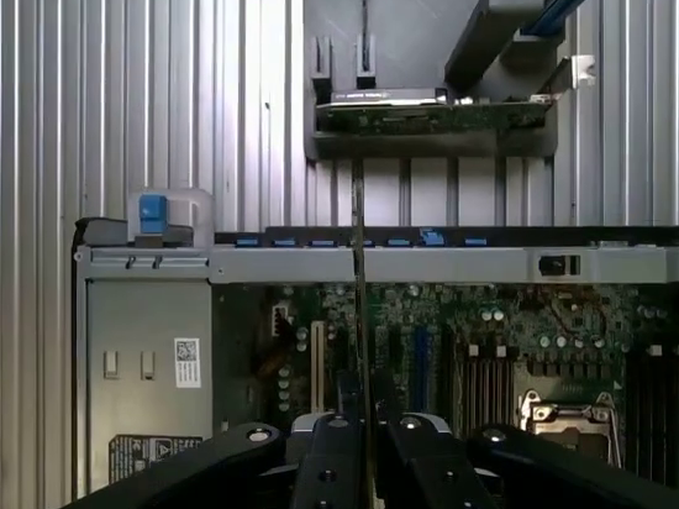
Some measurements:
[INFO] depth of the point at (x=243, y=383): 32 centimetres.
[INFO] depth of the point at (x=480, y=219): 40 centimetres.
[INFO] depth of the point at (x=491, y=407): 39 centimetres.
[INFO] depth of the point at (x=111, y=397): 25 centimetres.
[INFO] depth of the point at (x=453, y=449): 10 centimetres.
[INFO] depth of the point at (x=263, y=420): 38 centimetres.
